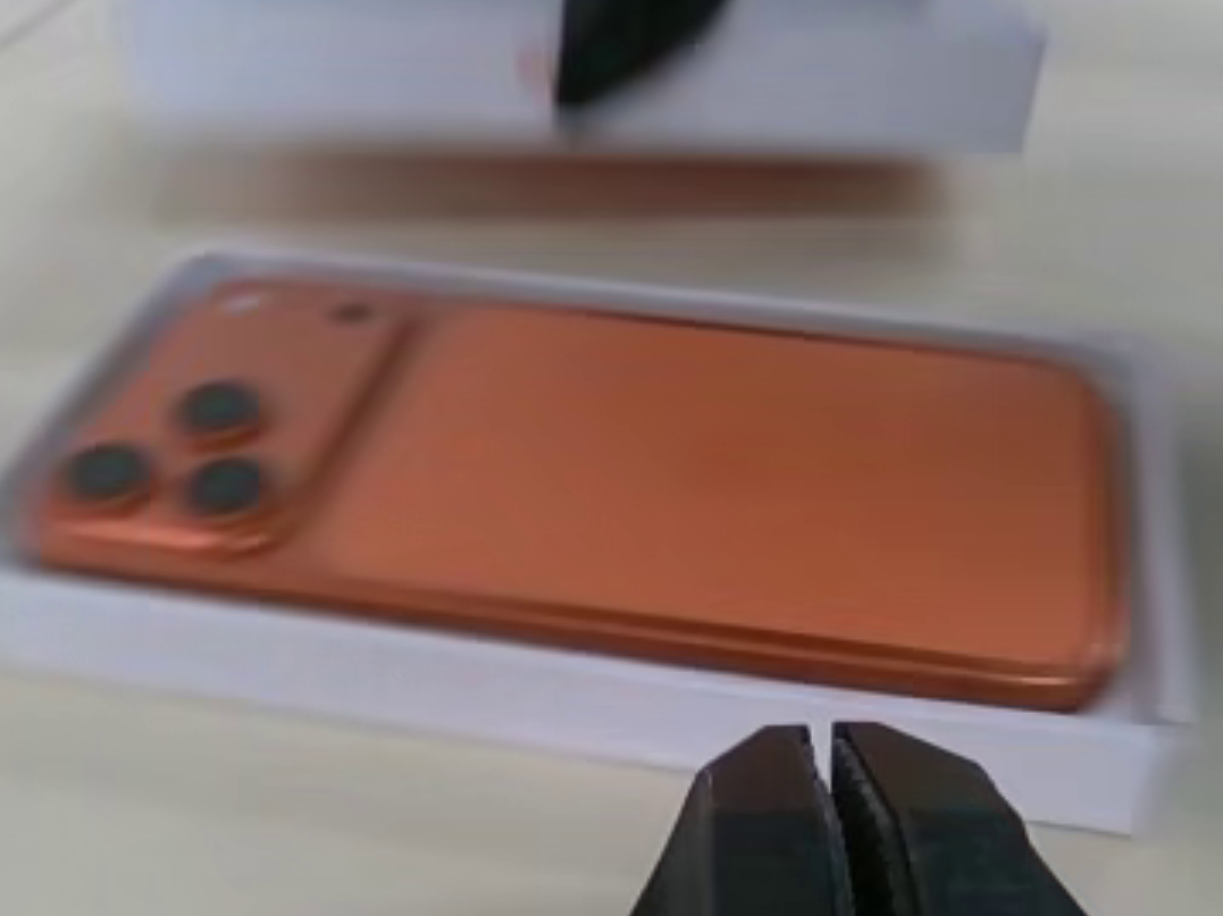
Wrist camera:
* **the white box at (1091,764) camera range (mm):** 176
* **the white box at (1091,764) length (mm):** 179
